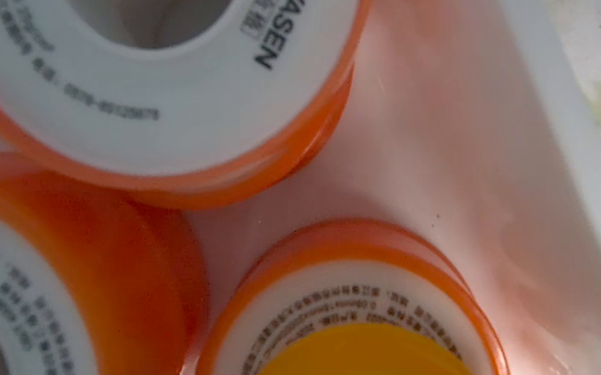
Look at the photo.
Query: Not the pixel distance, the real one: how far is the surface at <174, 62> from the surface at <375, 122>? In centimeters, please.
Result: 6.4
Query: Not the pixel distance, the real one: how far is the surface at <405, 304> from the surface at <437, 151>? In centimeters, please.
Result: 4.7
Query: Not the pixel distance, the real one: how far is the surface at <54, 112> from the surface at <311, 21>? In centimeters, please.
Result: 4.0
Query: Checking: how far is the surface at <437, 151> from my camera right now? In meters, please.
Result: 0.126
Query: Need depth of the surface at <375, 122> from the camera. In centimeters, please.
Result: 12.7
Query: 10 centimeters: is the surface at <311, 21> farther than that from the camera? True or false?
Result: false
